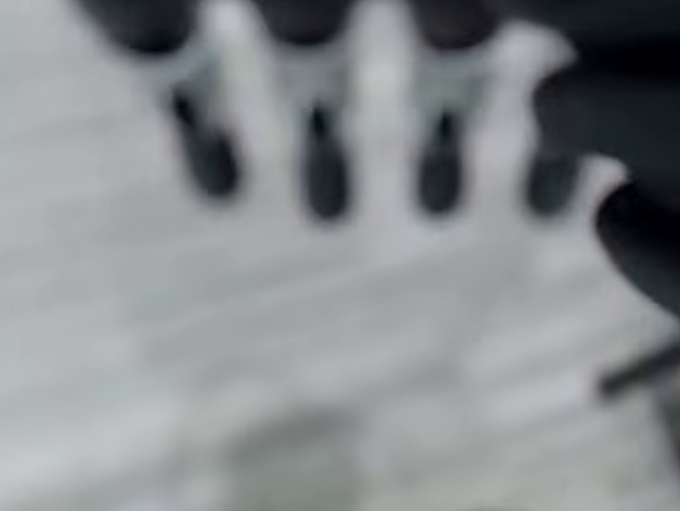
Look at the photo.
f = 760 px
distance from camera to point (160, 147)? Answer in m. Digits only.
0.646
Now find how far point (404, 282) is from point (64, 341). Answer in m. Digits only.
0.256
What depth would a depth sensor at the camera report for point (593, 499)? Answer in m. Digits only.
0.554
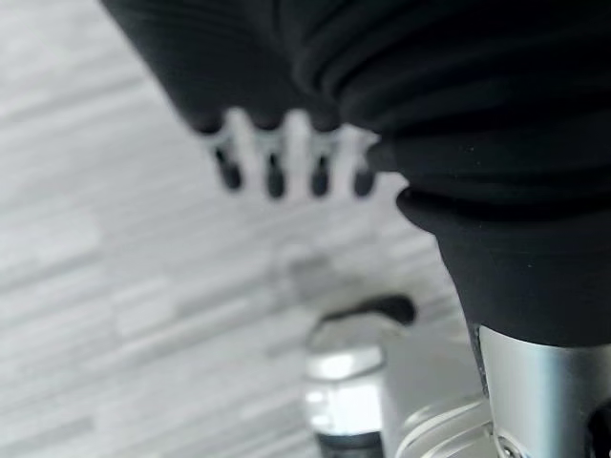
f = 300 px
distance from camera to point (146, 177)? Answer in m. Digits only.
0.599
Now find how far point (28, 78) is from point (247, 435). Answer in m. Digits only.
0.867
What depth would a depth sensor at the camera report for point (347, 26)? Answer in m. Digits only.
0.065
